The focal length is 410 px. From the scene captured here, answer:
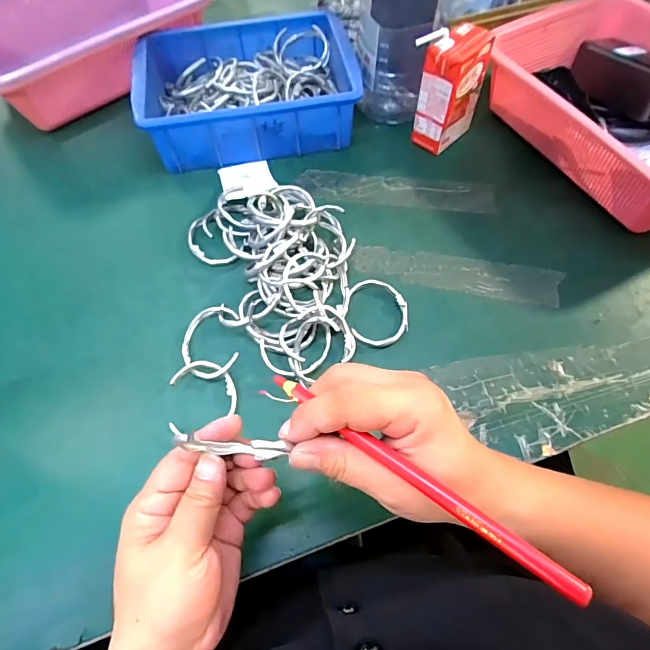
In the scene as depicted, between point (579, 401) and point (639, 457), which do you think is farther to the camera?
point (639, 457)

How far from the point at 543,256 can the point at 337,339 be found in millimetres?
227

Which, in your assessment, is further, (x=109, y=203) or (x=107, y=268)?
(x=109, y=203)

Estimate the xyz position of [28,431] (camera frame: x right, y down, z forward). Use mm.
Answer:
(-249, 89, 342)

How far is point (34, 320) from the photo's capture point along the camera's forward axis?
1.283 ft

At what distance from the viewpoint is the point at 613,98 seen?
472 mm

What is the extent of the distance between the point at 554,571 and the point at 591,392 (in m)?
0.23

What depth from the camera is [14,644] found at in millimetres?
276

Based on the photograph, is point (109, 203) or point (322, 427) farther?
point (109, 203)

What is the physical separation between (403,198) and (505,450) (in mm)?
277

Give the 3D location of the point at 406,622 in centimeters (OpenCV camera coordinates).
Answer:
(4.0, 14.7, 20.1)

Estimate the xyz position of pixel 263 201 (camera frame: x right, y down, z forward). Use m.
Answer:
(-0.064, -0.128, 0.423)

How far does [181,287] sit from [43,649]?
0.29 m

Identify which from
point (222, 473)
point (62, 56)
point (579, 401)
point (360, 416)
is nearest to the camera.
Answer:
point (360, 416)

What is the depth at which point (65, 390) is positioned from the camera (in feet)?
1.18

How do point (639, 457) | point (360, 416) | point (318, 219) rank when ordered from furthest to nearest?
point (639, 457), point (318, 219), point (360, 416)

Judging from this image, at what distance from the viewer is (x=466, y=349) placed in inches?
14.43

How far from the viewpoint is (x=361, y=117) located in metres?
0.51

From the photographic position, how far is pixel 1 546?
30.5 cm

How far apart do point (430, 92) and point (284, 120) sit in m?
0.16

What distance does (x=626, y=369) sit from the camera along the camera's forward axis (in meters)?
0.36

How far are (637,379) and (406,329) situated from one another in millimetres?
201

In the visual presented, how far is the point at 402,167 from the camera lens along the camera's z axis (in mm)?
473
